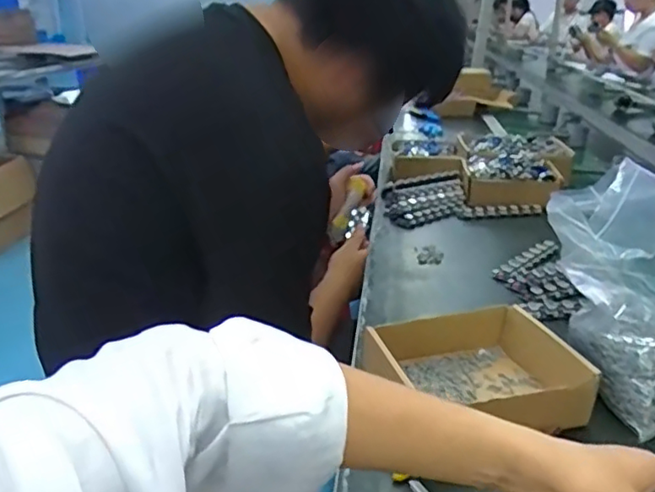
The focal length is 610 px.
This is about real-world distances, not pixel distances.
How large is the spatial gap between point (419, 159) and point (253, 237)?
0.414 meters

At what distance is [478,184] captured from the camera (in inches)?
43.19

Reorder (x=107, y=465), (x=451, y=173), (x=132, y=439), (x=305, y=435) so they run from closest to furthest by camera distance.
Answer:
(x=107, y=465), (x=132, y=439), (x=305, y=435), (x=451, y=173)

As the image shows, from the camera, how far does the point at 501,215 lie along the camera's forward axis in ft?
3.481

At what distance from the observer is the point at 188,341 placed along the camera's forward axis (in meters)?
0.348

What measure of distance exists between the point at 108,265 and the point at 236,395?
70.5 centimetres

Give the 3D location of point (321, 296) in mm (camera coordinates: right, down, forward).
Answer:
(-10, 78, 946)

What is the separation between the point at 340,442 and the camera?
1.102 feet

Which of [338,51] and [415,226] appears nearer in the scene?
[338,51]

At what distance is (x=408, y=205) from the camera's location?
1066 millimetres

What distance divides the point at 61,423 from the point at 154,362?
8.4cm

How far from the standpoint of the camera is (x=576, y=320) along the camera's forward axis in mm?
594

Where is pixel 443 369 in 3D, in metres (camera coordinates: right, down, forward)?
(0.115, 0.123, 0.605)

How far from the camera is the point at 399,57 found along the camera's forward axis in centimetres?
82.5

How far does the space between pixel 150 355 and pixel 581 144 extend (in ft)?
5.184

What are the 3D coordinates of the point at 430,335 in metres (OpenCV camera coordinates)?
(0.104, 0.090, 0.617)

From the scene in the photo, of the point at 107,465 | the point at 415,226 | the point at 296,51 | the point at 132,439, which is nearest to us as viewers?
the point at 107,465

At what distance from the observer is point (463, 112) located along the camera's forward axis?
195.6cm

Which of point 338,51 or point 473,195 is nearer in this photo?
point 338,51

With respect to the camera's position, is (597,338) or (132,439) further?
(597,338)

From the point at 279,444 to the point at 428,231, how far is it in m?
0.717

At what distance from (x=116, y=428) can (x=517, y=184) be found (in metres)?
0.932

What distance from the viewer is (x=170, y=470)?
0.935 ft
